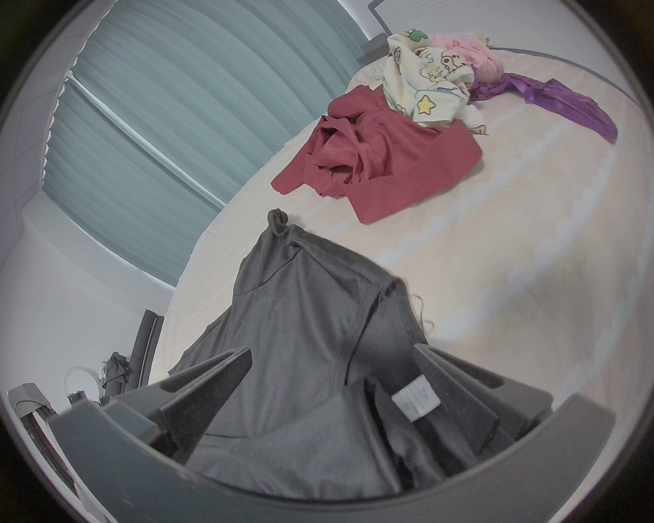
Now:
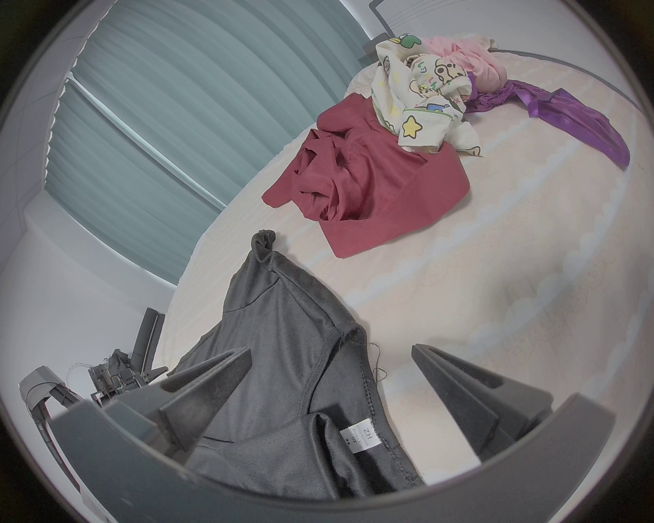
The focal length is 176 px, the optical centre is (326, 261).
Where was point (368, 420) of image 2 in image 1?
[422, 377]
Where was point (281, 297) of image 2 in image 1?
[302, 269]
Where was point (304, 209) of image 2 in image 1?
[320, 187]
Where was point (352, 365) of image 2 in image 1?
[394, 321]
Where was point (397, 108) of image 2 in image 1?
[407, 93]
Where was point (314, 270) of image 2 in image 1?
[337, 240]
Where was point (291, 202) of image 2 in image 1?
[304, 185]
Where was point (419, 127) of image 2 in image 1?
[433, 105]
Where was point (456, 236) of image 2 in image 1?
[477, 194]
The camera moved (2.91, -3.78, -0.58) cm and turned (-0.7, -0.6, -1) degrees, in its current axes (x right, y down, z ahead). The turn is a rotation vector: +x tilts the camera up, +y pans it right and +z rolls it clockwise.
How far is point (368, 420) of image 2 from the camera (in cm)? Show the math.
In image 1: (422, 377)
Lens distortion: too large to triangulate
Estimated depth ~ 9.5 cm
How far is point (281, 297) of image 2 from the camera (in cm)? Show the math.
In image 1: (302, 269)
Lens distortion: small
With the camera's turn undone = (302, 269) rotated by (0.7, 0.6, 1) degrees = (304, 266)
Parallax in y = 266 - 297 = -31 px
Pixels from centre = 266 - 261 = 5 px
Depth = (focal length * move down - pixels from centre * move ahead) / parallax = (176 * (-3.78) - 5 * (-0.58)) / (-31) = (-665.28 - (-2.9)) / (-31) = -662.38 / (-31) = 21.4 cm
